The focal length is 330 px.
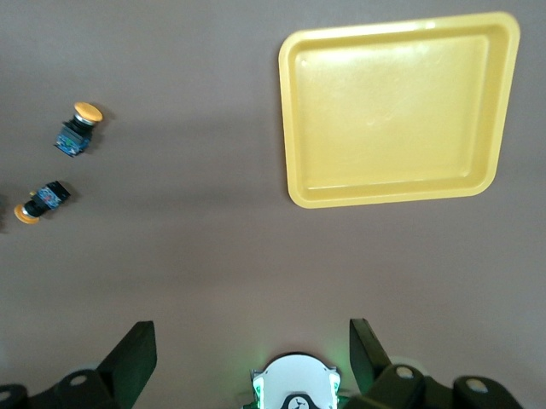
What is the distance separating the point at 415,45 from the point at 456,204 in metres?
0.273

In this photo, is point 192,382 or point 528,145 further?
point 192,382

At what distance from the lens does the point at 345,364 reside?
28.03 inches

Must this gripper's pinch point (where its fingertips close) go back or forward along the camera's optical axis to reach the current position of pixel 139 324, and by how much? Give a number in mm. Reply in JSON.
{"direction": "back", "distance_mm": 23}

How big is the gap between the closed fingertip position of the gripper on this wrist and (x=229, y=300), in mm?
504

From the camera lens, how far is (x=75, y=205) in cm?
56.9

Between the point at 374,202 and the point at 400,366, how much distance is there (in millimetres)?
454

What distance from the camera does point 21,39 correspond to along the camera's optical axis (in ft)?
1.551

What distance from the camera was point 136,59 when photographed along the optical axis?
1.584ft

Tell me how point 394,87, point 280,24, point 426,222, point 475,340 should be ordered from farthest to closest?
point 475,340
point 426,222
point 394,87
point 280,24

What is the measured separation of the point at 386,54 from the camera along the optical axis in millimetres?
483

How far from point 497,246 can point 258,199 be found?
0.448m

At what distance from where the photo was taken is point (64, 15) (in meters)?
0.462

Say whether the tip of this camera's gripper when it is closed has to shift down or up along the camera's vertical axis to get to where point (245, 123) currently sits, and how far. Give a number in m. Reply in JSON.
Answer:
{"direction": "up", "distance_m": 0.190}

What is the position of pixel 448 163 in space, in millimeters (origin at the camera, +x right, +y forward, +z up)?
(288, 545, 71)

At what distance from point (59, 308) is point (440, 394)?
0.744 metres

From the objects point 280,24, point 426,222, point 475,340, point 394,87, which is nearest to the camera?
point 280,24

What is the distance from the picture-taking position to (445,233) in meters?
0.593

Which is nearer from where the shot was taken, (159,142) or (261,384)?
(159,142)

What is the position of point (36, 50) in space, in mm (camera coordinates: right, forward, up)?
(-349, 478, 227)

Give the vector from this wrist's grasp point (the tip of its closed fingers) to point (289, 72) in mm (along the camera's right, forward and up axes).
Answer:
(32, 308, 250)

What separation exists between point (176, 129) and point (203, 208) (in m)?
0.140

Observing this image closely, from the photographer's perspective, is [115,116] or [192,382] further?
[192,382]

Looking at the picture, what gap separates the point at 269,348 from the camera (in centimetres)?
69.4

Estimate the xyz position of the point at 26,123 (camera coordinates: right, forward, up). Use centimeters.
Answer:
(-39.4, 51.7, 13.1)

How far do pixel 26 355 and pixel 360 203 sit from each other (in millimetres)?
756

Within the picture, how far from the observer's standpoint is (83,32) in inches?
18.49
